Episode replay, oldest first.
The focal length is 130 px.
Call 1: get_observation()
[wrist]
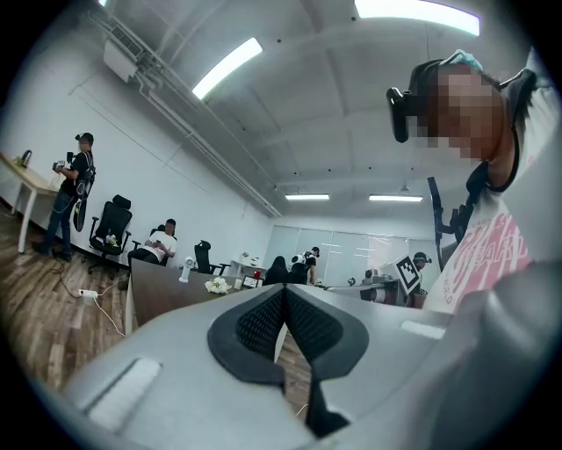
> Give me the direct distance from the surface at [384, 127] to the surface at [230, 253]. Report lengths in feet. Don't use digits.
sixteen feet
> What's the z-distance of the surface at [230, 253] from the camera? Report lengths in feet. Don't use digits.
twelve feet
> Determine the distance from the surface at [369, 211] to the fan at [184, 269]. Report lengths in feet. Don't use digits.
fifteen feet
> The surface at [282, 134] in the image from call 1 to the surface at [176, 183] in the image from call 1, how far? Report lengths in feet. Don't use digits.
nine feet
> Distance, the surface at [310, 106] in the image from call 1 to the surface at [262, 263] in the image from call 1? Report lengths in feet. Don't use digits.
fifteen feet
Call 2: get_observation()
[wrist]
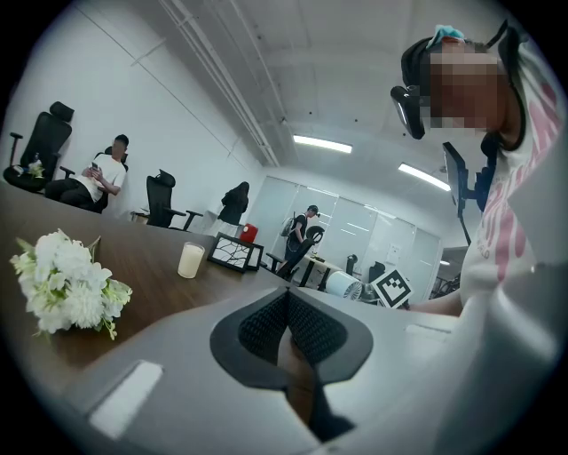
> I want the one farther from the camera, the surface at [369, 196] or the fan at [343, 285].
the surface at [369, 196]
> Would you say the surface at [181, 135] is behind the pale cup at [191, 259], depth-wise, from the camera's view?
yes
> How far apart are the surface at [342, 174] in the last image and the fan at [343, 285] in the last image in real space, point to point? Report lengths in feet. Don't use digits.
twelve feet
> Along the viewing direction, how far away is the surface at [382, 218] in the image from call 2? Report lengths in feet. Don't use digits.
ten feet
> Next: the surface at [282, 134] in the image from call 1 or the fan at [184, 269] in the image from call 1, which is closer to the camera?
the fan at [184, 269] in the image from call 1
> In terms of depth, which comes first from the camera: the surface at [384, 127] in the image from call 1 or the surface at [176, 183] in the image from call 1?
the surface at [384, 127] in the image from call 1
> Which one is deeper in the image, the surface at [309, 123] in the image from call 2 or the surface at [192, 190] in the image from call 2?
the surface at [309, 123] in the image from call 2
